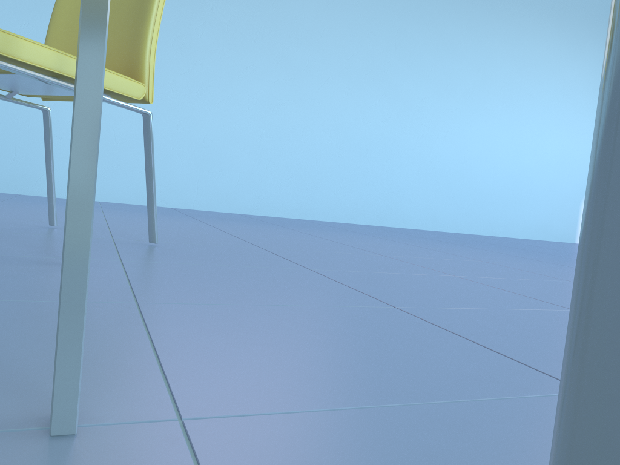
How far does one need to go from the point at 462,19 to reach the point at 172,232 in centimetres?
293

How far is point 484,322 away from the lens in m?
0.80

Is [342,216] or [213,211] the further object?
[342,216]

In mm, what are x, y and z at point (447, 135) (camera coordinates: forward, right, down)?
(3691, 943, -664)

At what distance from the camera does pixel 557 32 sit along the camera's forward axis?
408 cm

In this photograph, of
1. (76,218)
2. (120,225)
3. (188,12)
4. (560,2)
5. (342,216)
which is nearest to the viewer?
(76,218)

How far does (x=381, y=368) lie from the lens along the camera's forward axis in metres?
0.52

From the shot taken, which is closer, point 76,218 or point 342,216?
point 76,218

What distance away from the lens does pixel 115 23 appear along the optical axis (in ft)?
4.17

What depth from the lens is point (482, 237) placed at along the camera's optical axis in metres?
3.50

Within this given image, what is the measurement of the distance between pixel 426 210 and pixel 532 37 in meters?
1.57

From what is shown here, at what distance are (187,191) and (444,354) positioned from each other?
272 centimetres

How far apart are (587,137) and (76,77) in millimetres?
4538

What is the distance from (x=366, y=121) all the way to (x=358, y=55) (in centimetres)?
42

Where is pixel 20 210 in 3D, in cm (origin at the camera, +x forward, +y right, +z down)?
(189, -102, -8)

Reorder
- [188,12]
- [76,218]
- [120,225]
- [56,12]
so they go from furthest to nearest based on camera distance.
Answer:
[188,12] → [120,225] → [56,12] → [76,218]

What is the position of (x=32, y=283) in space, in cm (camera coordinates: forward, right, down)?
(74, -38, 7)

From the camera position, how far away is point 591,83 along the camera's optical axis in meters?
4.20

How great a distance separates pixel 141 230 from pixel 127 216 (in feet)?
1.78

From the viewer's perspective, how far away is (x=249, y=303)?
2.49ft

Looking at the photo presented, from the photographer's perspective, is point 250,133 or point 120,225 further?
point 250,133

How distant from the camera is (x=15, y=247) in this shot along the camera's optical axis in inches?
41.1

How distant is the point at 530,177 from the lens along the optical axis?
3960mm
